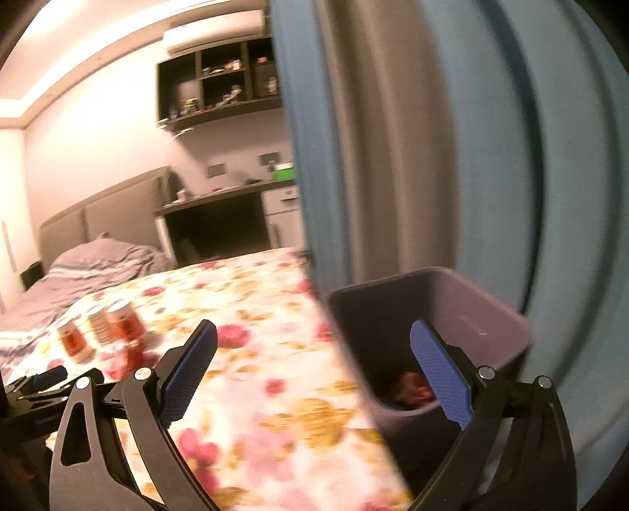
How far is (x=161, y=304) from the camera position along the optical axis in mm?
475

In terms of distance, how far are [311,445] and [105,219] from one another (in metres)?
2.179

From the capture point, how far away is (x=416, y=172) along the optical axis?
35.8 centimetres

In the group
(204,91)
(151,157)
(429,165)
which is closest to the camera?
(429,165)

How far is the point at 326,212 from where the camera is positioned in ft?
2.728

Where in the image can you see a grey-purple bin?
(428, 315)

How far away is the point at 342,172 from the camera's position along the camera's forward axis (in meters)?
0.568

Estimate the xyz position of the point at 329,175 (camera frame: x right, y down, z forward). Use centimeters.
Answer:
(4.2, -21.1, 59.8)

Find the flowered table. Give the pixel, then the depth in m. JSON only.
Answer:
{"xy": [255, 315], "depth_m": 0.406}

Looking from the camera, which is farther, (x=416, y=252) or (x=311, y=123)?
(x=311, y=123)

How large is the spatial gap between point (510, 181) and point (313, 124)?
70.3 cm

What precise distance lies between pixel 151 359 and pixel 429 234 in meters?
0.509

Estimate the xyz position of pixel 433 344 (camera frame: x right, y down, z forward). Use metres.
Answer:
(0.048, 0.035, 0.085)

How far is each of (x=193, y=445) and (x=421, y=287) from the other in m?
0.409

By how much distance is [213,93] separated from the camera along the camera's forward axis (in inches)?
56.26

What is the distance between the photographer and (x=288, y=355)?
30.5cm

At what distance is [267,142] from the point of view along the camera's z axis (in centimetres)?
181.7

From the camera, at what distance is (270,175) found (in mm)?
1910

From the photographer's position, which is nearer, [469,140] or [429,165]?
[469,140]
